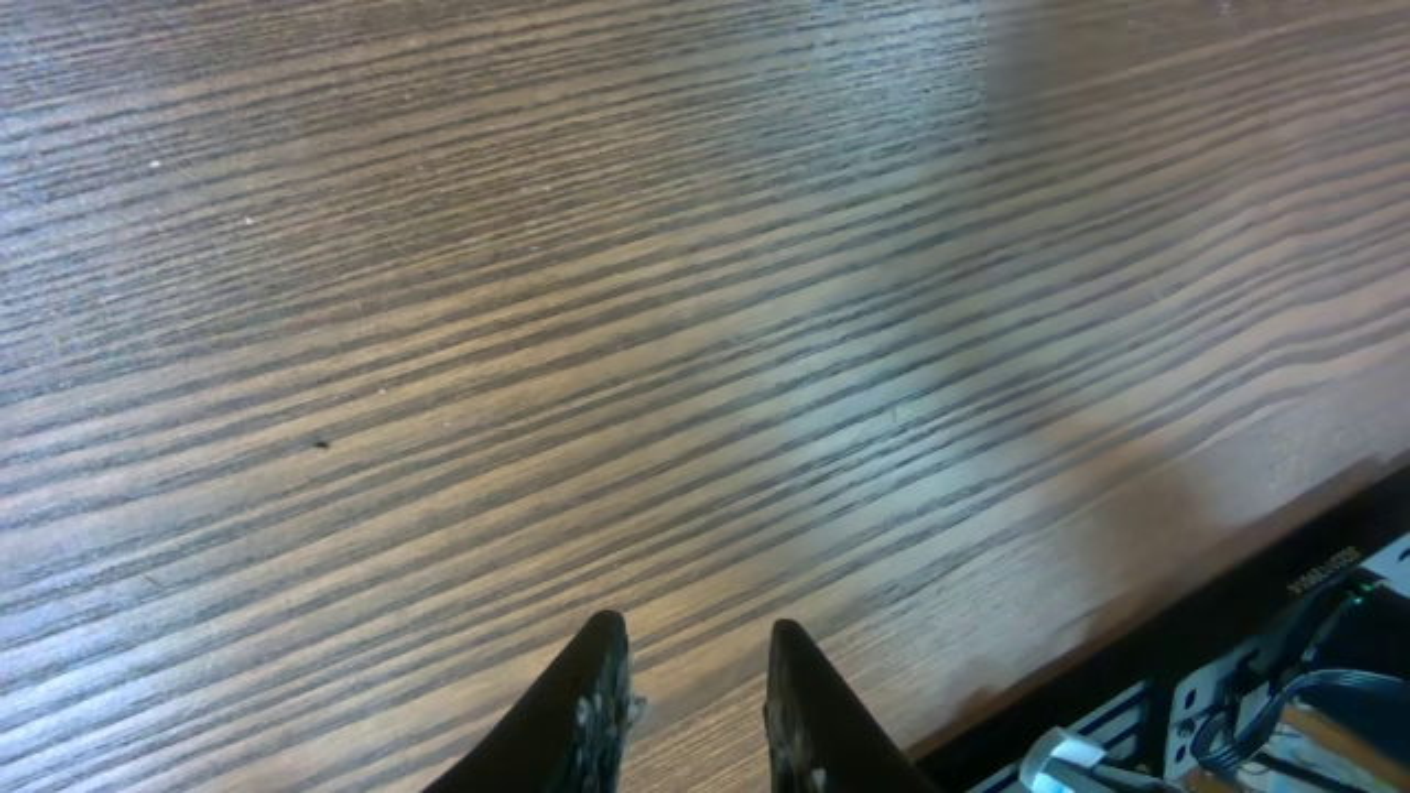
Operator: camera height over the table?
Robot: 5.9 inches.
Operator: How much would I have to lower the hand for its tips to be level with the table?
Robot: 3.2 inches.
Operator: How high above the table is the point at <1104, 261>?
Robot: 0.0 inches.
